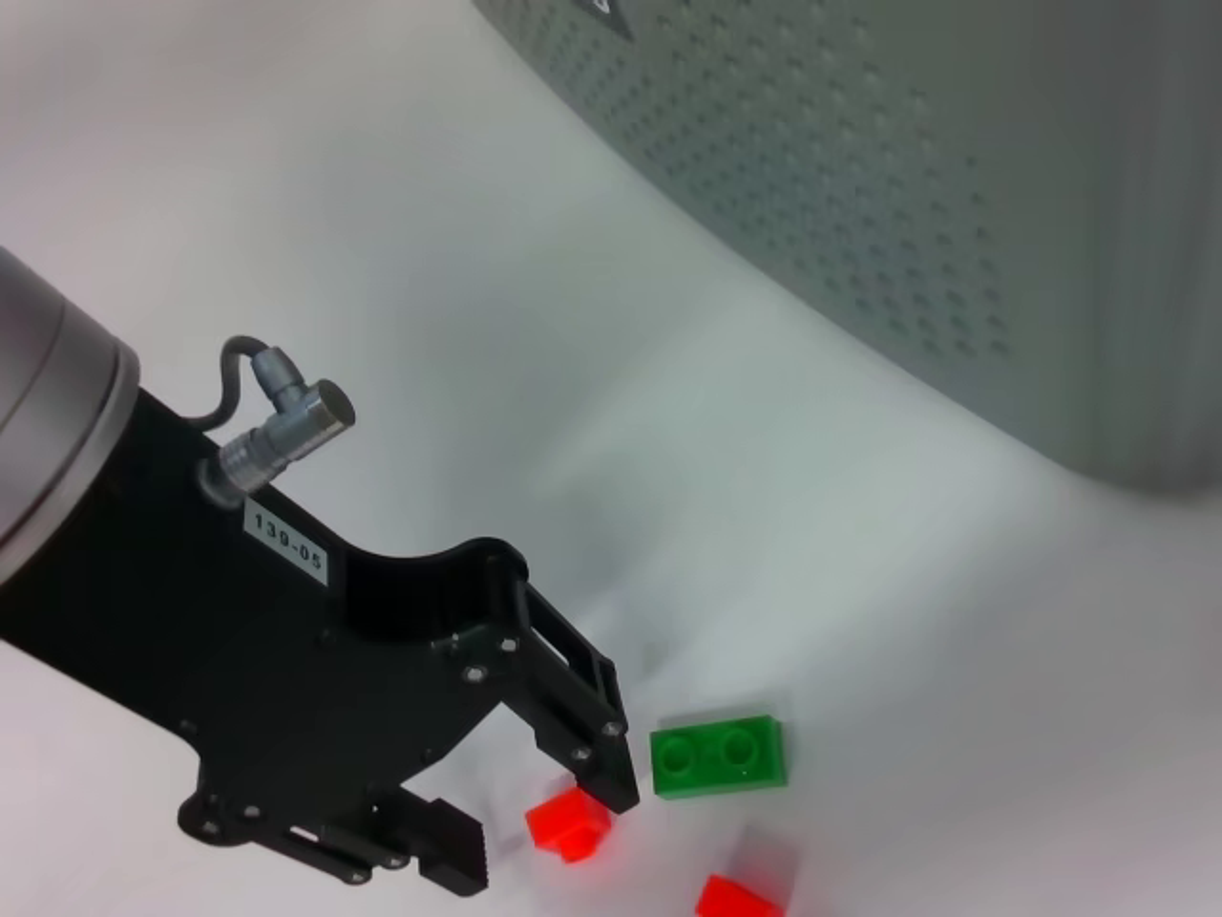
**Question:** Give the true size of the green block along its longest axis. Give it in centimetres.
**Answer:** 3.2

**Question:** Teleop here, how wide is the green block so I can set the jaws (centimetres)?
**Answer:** 1.6

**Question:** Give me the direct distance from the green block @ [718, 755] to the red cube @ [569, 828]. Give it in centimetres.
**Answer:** 4.0

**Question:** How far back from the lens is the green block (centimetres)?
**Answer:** 28.0

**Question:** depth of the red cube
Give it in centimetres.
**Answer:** 28.2

